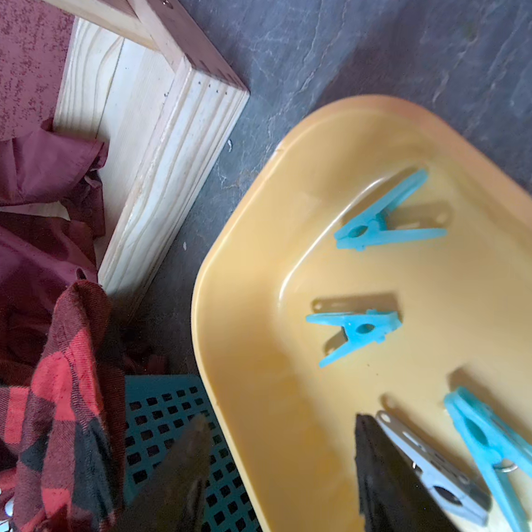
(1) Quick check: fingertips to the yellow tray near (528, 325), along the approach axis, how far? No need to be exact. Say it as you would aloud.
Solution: Four centimetres
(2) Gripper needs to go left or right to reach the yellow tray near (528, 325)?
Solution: Right
